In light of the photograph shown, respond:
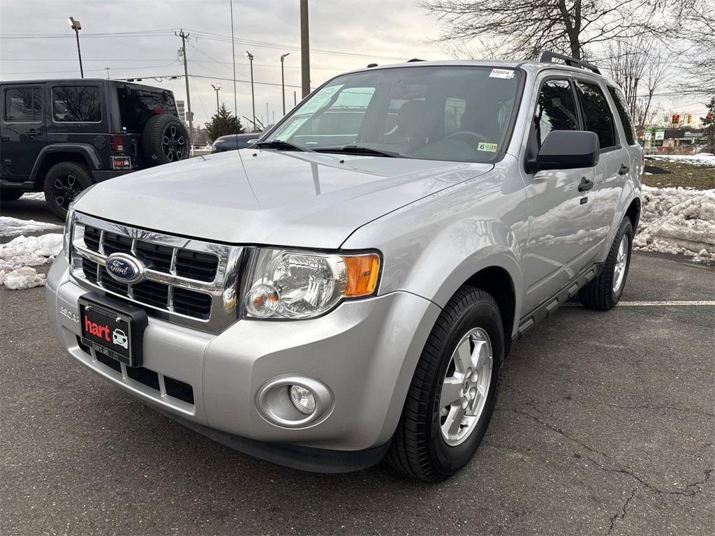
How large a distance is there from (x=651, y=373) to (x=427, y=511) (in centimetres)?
201

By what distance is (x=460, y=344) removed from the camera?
2.29 m

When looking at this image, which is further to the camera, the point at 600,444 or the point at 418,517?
the point at 600,444

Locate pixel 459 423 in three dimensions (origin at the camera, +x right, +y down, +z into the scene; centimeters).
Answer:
(43, 65, 242)

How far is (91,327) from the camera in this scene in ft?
7.17

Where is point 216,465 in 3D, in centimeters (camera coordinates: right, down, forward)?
(-60, 84, 245)

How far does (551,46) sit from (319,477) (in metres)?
15.6

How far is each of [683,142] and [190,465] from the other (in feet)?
222

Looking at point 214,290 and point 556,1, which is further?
point 556,1

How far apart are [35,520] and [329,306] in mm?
1362

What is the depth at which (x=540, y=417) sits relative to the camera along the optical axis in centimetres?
295

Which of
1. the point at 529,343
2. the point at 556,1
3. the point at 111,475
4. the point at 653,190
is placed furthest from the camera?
the point at 556,1

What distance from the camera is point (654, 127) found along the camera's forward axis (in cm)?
4209

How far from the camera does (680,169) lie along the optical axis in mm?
18641

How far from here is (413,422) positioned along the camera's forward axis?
207cm

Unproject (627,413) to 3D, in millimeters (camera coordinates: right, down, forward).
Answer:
(1406, 759, 3010)

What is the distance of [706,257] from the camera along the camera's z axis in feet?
21.6

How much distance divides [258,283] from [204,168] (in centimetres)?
103

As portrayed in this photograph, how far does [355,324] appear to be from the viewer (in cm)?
181

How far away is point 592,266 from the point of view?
407cm

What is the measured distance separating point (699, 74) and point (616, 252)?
14.0 m

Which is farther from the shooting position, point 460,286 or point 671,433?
point 671,433

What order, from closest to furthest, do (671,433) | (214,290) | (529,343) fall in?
(214,290)
(671,433)
(529,343)
